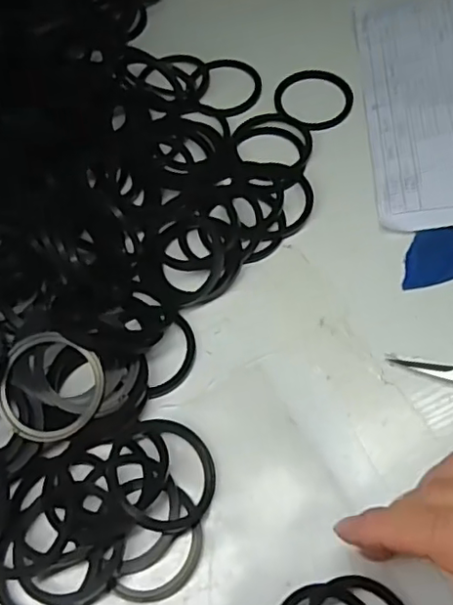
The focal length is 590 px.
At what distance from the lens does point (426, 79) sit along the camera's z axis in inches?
16.42

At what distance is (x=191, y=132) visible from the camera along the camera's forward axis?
40.7 cm

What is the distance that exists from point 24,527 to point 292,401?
15.2 centimetres

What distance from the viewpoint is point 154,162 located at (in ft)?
1.336

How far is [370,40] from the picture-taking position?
17.46 inches

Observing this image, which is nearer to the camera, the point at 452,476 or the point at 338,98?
the point at 452,476

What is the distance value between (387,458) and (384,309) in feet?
0.281

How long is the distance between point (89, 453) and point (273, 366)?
111 millimetres

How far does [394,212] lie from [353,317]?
7.8 centimetres

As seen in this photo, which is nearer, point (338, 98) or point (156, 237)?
point (156, 237)

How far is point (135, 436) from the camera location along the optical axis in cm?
31.8

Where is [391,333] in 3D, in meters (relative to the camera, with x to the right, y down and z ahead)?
(0.094, 0.018, 0.341)

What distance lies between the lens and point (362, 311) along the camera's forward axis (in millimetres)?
349

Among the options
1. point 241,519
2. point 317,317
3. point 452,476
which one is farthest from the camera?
point 317,317

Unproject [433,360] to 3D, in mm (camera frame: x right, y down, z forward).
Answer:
(115, 32, 333)

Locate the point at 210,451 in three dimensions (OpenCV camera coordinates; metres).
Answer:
(-0.009, 0.079, 0.318)

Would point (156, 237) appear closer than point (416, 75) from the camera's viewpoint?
Yes

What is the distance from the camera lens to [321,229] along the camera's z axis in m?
0.377

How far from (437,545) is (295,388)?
12.4 centimetres

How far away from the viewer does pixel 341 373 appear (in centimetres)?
33.5

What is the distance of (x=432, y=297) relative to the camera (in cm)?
35.1

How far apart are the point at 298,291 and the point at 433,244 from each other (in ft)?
0.289

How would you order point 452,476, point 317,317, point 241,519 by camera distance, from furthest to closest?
point 317,317 > point 241,519 > point 452,476
